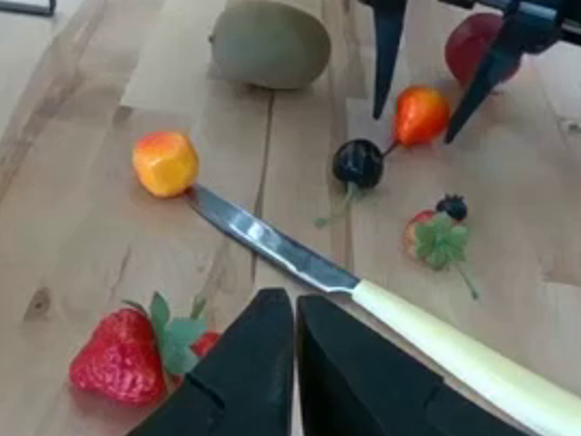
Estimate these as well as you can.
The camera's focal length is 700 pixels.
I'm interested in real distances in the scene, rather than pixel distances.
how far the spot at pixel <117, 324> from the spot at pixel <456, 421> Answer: 19.0 cm
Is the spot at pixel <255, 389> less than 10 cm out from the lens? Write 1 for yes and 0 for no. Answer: 1
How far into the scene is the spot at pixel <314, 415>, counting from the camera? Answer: 9.4 cm
